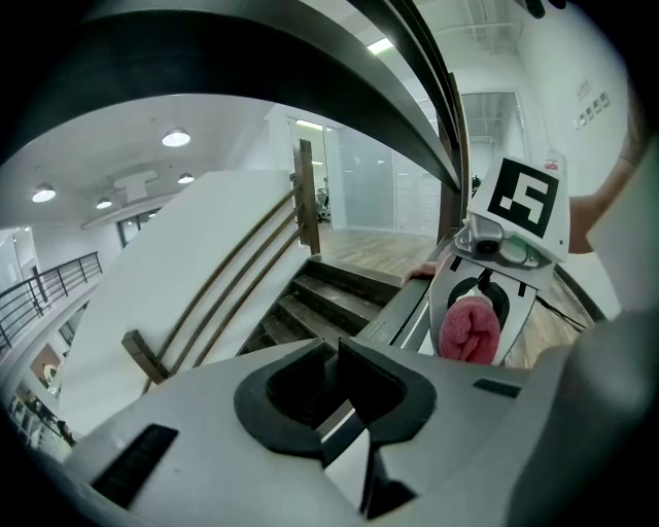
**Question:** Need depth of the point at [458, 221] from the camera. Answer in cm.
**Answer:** 51.7

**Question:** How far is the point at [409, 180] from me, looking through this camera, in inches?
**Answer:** 95.4

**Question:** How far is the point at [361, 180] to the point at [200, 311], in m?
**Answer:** 3.502

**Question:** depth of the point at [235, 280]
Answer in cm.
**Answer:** 133.2

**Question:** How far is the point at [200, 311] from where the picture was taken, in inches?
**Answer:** 45.2

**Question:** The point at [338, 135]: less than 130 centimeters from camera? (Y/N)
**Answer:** N

